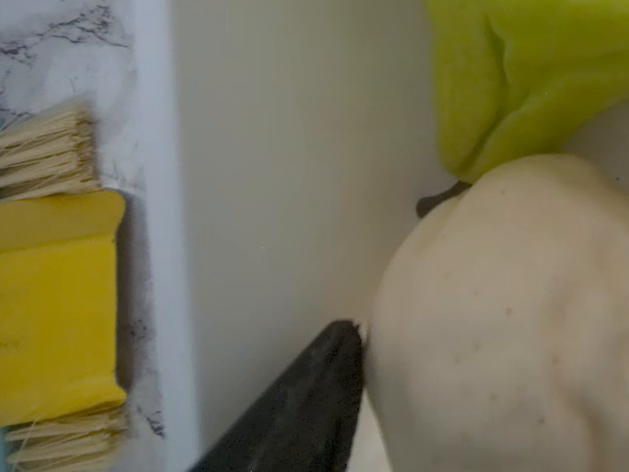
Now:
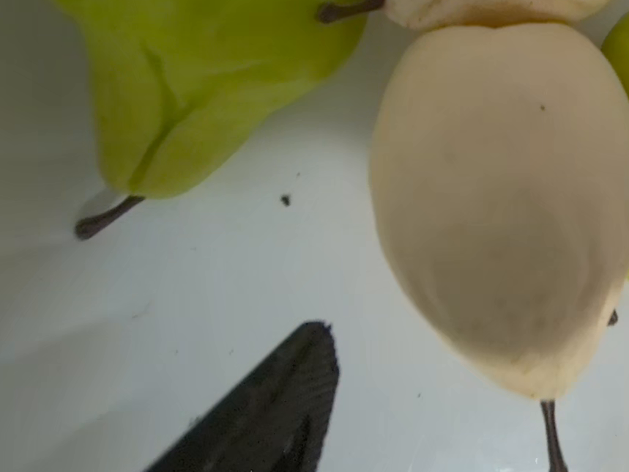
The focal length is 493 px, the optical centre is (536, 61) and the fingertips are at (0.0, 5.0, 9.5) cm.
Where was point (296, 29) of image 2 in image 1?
out of view
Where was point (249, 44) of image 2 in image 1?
[608, 28]
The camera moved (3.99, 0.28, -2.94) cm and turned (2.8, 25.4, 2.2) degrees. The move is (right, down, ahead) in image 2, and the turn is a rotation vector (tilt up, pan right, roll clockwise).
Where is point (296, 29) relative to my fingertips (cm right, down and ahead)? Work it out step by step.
Match in image 1: out of view, so can't triangulate
Depth ≈ 11.6 cm
Right of the camera = (x - centre x) × depth / focal length = (296 - 536) × 11.6 / 493 = -5.6 cm
Down from the camera = (y - centre y) × depth / focal length = (29 - 61) × 11.6 / 493 = -0.8 cm
From the fingertips = (right, down, depth) - fingertips = (-5.6, -0.8, 11.6) - (0.0, 5.0, 9.5) = (-5.6, -5.8, 2.1) cm
Between the fingers? no
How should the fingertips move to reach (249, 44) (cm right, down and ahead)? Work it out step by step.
Match in image 1: (608, 28)
Lens distortion: small
Without the rotation = (608, 28) rotated by (-2.8, -25.4, -2.2) degrees = (384, 53)
Disparity in x = 384 - 249 = 135 px
Pixels from centre = 384 - 536 = -152 px
Depth = (focal length × move right - pixels from centre × move ahead) / disparity = (493 × 3.99 - (-152) × (-2.94)) / 135 = (1967.07 - 446.88) / 135 = 1520.19 / 135 = 11.3 cm
Right of the camera = (x - centre x) × depth / focal length = (249 - 536) × 11.3 / 493 = -6.6 cm
Down from the camera = (y - centre y) × depth / focal length = (44 - 61) × 11.3 / 493 = -0.4 cm
From the fingertips = (right, down, depth) - fingertips = (-6.6, -0.4, 11.3) - (0.0, 5.0, 9.5) = (-6.6, -5.4, 1.8) cm
Between the fingers? no
